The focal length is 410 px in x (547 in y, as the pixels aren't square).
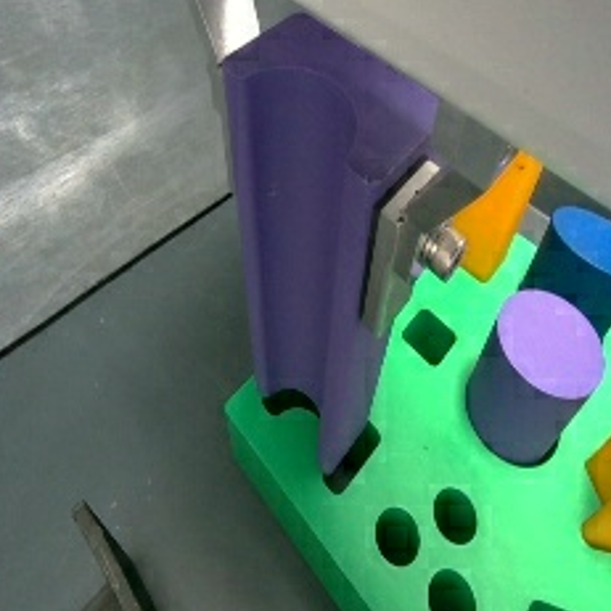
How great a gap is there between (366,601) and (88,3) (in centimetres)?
40.0

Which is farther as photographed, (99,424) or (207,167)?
(207,167)

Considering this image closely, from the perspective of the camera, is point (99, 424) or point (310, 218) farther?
point (99, 424)

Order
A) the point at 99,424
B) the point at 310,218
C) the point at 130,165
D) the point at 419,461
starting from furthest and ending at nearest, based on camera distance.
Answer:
the point at 130,165, the point at 99,424, the point at 419,461, the point at 310,218

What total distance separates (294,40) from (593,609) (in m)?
0.225

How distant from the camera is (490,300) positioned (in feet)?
0.921

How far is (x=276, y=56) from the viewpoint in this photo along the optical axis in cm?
14.0

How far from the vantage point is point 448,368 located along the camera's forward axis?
0.253m

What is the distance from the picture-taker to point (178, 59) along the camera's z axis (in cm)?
38.2

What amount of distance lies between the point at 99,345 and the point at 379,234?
10.59 inches

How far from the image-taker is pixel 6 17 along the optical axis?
0.319 m

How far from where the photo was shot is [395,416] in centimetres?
23.6

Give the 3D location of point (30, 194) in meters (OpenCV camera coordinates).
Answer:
(-0.217, -0.066, 0.317)

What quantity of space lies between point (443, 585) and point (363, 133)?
0.178 metres

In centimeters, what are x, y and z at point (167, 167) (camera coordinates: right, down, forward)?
(-12.5, -9.3, 37.1)

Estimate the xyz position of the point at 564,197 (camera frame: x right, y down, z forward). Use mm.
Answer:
(239, -75, 386)

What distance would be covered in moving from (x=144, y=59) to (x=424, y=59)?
0.365m

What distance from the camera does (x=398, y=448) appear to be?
8.91 inches

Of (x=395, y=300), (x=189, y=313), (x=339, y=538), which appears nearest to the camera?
(x=395, y=300)

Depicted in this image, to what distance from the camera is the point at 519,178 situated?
0.790 ft

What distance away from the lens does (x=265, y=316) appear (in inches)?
8.40

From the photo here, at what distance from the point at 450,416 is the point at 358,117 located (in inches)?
6.25

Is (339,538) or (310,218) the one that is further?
(339,538)
